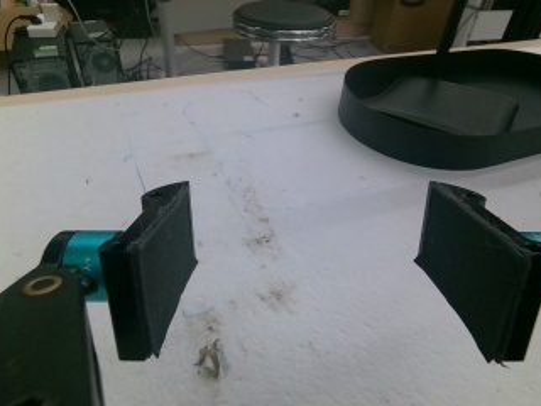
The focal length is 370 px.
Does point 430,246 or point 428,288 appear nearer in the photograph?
point 430,246

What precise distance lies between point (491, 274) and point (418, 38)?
8.946 feet

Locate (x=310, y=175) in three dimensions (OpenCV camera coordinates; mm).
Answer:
(28, -20, 262)

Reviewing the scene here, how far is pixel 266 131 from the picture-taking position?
1.008 ft

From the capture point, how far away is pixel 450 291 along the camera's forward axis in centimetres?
9.6

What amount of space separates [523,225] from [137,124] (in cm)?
29.4

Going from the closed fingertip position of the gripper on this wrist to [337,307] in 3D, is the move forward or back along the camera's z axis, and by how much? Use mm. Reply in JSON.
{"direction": "forward", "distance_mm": 66}

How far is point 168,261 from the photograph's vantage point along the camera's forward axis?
87 mm

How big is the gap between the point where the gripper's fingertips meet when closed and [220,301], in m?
0.09

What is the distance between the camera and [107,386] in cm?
14.6

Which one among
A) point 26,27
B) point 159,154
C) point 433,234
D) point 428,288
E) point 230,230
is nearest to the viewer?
point 433,234

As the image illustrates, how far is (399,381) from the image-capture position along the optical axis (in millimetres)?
153

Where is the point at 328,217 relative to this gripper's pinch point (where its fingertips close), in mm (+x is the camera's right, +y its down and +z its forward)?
(25, 1, 115)

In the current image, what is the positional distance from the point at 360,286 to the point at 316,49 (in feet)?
8.50

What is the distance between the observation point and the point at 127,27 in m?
2.17

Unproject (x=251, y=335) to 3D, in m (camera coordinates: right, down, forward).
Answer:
(-0.009, 0.060, 0.166)

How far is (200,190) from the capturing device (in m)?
0.24

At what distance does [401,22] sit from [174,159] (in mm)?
2541

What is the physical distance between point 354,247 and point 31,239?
181mm

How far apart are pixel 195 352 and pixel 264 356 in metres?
0.03

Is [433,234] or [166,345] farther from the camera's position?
[166,345]

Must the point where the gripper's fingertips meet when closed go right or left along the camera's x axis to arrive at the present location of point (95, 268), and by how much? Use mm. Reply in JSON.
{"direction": "left", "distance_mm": 47}

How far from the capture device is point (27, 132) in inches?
11.39

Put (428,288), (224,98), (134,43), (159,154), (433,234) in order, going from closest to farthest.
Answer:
(433,234), (428,288), (159,154), (224,98), (134,43)

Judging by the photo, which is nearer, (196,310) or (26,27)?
(196,310)

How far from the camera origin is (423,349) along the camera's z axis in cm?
16.4

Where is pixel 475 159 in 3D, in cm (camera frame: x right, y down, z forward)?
(15.4, -3.2, 27.2)
